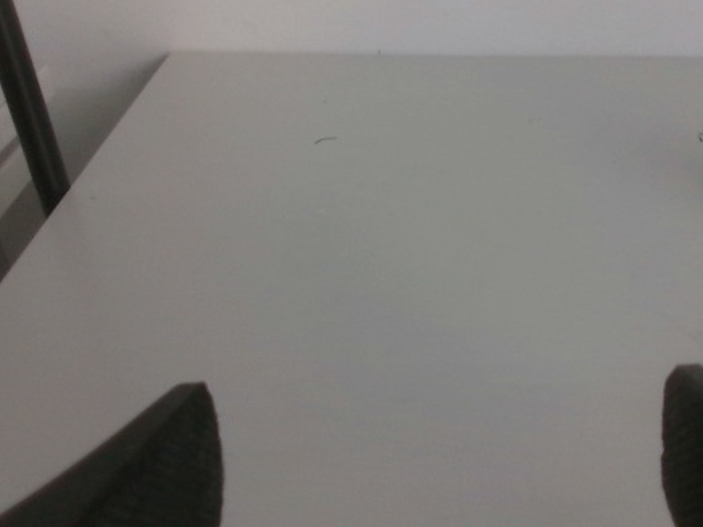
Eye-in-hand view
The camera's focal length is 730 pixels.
Operator: Where is the dark pole near column 12, row 81 left-right relative to the gripper fingers, and how far?
1) right by 22.8 cm
2) left by 22.8 cm
Robot: 2)
Operator: Measure how far the dark pole near column 12, row 81 sits above or below the gripper's centerline in the wrist view.
Robot: up by 0.3 cm
Operator: How far does the arm still need to advance before the fingertips are even with the dark pole near column 12, row 81?
1) 31.0 cm
2) 48.1 cm
Robot: 1)
